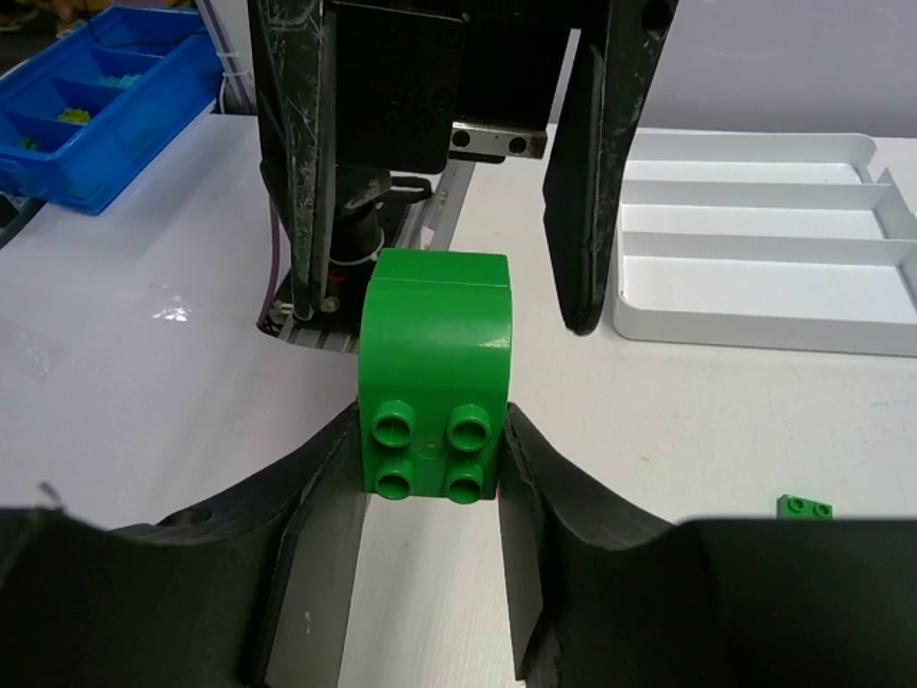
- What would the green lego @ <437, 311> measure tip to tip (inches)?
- ~2.3 inches
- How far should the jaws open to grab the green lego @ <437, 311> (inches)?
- ~1.2 inches
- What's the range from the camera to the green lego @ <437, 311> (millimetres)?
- ~118 millimetres
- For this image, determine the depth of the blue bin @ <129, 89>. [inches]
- ~26.6 inches
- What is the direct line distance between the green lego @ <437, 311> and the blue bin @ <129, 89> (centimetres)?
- ~75.1 centimetres
